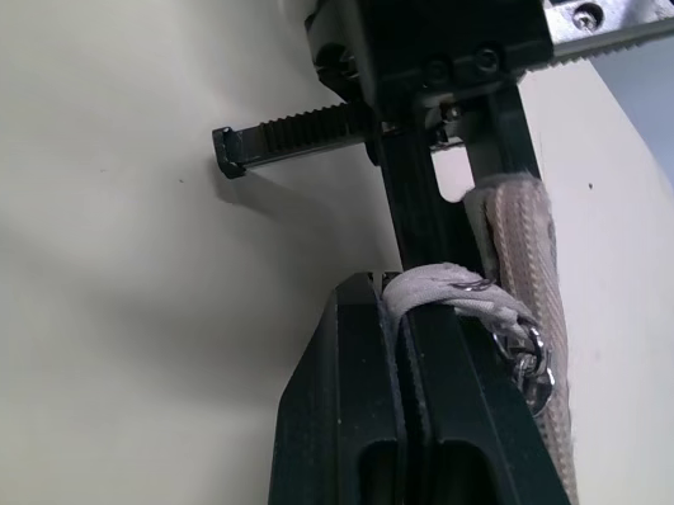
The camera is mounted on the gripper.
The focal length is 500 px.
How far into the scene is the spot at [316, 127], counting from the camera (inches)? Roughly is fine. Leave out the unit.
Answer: 5
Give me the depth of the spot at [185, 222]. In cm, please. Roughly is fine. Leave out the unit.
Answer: 13
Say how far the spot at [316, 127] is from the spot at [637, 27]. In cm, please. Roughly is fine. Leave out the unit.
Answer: 7
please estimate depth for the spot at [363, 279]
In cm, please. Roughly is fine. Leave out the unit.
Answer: 9
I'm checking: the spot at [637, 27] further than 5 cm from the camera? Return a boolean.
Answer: True
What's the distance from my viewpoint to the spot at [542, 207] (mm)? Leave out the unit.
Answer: 97
